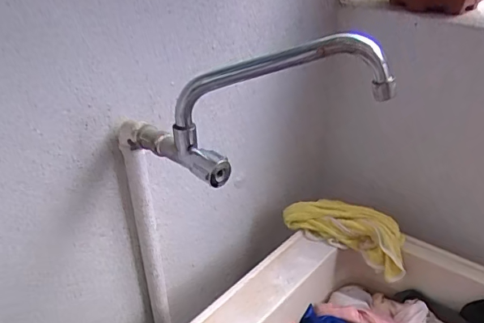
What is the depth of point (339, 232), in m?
0.78
